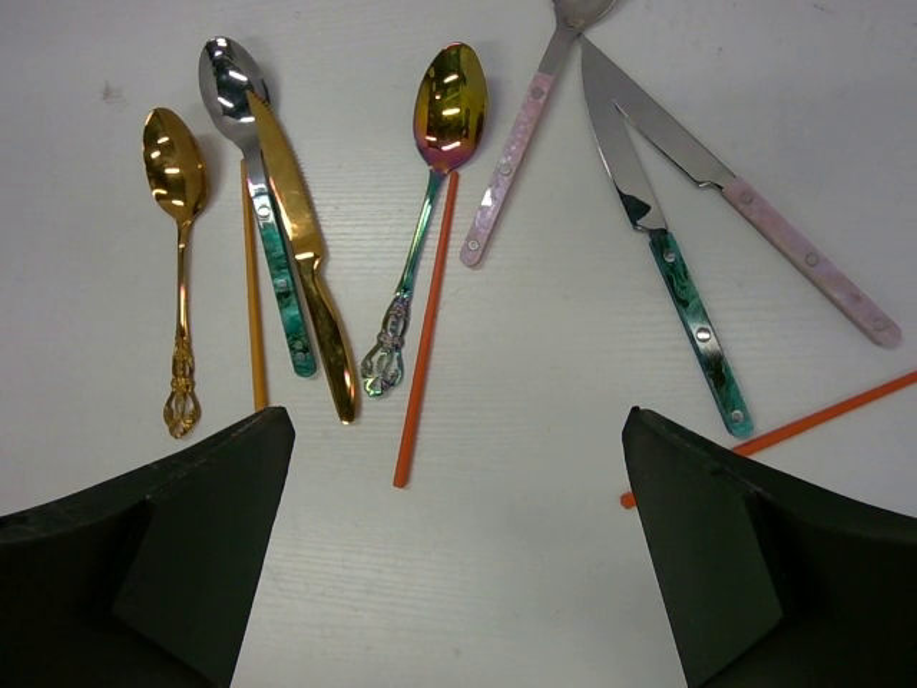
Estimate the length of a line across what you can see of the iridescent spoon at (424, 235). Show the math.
Real size ≈ 19.3 cm
Opposite edges: (393, 386), (464, 45)
Apparent size = √((464 - 393)² + (386 - 45)²) = 348 px
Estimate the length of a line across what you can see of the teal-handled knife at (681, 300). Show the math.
Real size ≈ 22.4 cm
Opposite edges: (582, 59), (738, 436)
Apparent size = √((738 - 582)² + (436 - 59)²) = 408 px
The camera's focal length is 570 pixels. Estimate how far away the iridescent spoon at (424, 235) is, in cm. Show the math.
Depth = focal length × real size / apparent size = 570 × 19.3 / 348 = 31.6 cm
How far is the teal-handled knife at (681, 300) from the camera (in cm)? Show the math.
Depth = focal length × real size / apparent size = 570 × 22.4 / 408 = 31.3 cm
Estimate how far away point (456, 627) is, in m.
0.324
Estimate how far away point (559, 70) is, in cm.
32.0
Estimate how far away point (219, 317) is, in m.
0.358
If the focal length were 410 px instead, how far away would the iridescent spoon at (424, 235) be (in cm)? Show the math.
Depth = focal length × real size / apparent size = 410 × 19.3 / 348 = 22.7 cm
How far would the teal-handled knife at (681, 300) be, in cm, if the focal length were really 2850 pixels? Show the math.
Depth = focal length × real size / apparent size = 2850 × 22.4 / 408 = 156.5 cm
